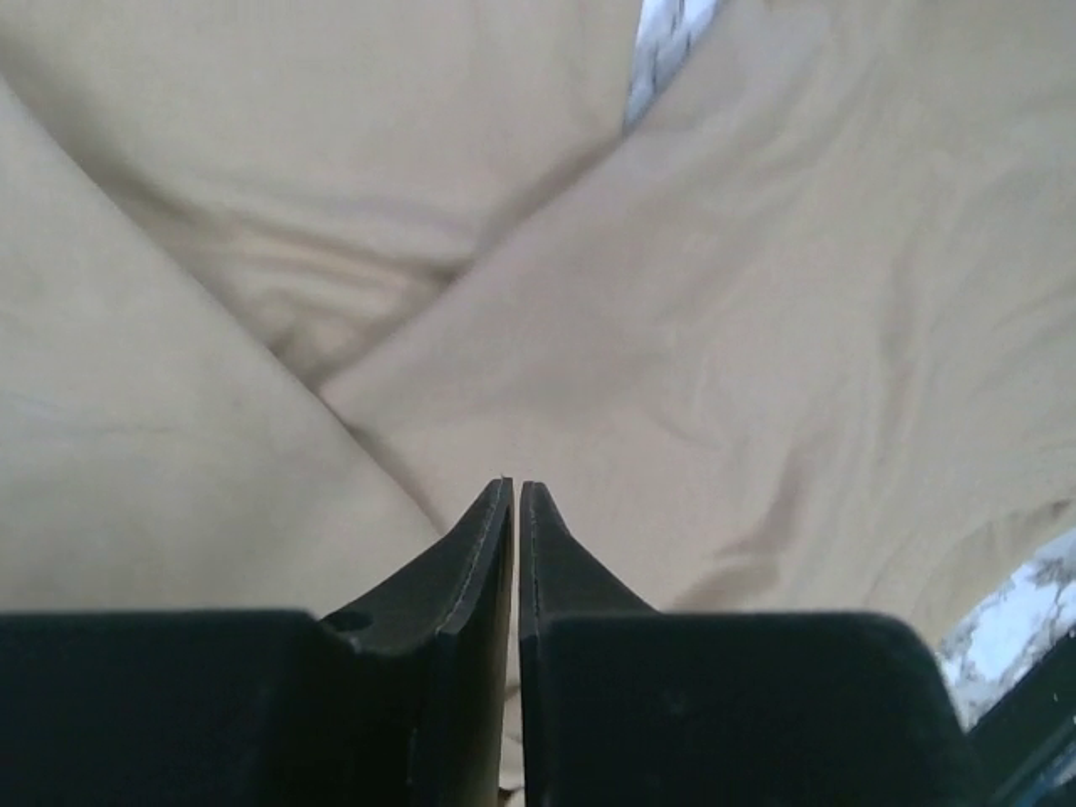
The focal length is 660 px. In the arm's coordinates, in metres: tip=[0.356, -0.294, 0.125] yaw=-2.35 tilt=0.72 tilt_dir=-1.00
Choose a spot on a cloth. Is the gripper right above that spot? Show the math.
Cloth: at (767, 328)
Going straight down, the gripper lands at: (473, 413)
Gap right in the image ≈ 0.120 m
Gap up in the image ≈ 0.031 m
Image right, in the arm's axes = (cos(yaw), sin(yaw)) = (cos(-2.35), sin(-2.35)) = (-0.703, -0.711)
Image up, in the arm's axes = (-sin(yaw), cos(yaw)) = (0.711, -0.703)
Move = gap right * image right + gap up * image up = 0.120 * (-0.703, -0.711) + 0.031 * (0.711, -0.703) = (-0.062, -0.107) m
New position = tip + move = (0.356, -0.294) + (-0.062, -0.107) = (0.294, -0.401) m
Length of the move = sqrt((-0.062)^2 + (-0.107)^2) = 0.124 m
Lined up (within 0.02 m)? 0.124 >= 0.02, so no
